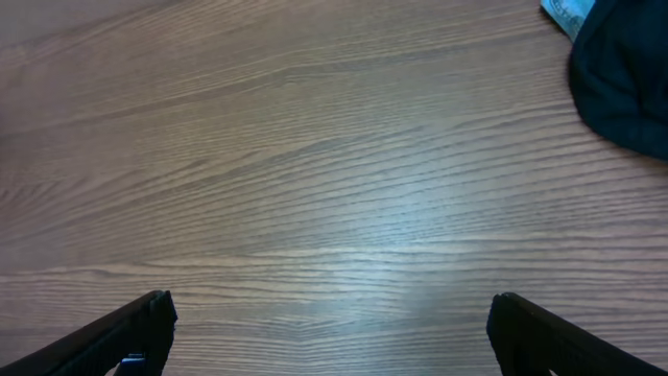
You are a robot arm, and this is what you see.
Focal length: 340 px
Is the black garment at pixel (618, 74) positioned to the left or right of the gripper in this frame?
Right.

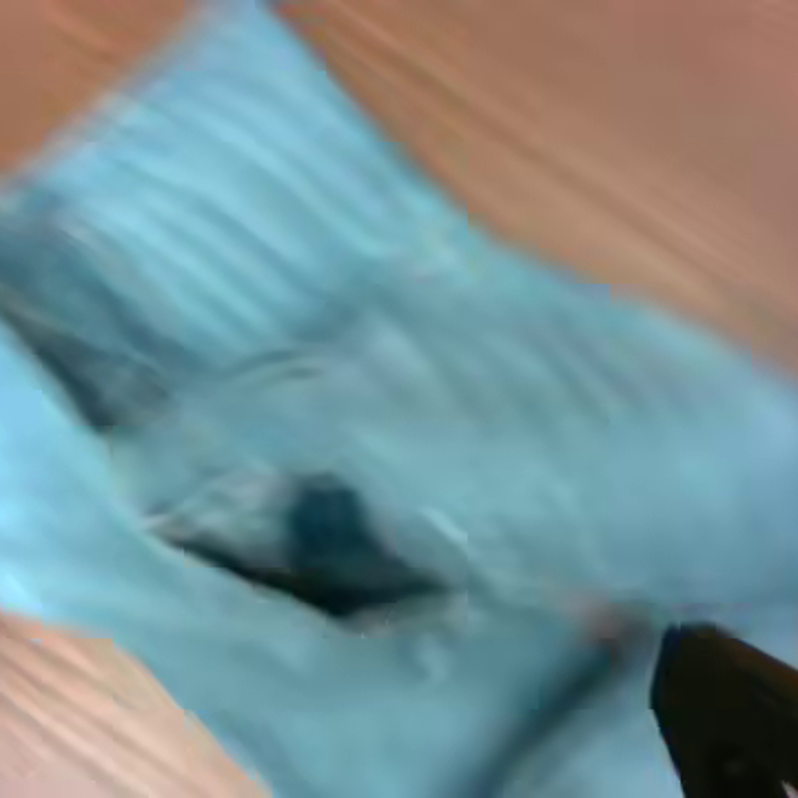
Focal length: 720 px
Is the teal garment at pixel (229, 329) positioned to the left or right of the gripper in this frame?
Left.

